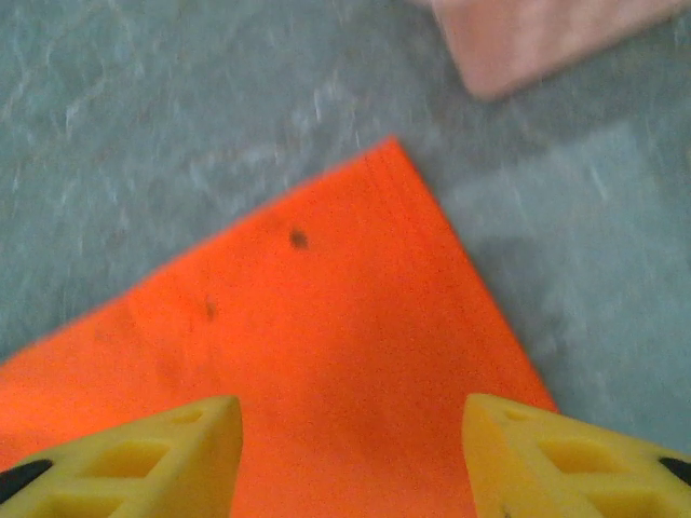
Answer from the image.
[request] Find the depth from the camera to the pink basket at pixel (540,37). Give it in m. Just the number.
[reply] 0.118
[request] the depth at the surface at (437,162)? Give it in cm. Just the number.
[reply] 15.4
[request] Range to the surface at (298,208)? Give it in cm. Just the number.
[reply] 16.9
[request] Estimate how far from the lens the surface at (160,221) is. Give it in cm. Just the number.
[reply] 19.6
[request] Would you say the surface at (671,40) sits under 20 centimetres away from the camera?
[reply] Yes
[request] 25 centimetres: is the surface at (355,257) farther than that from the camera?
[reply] No
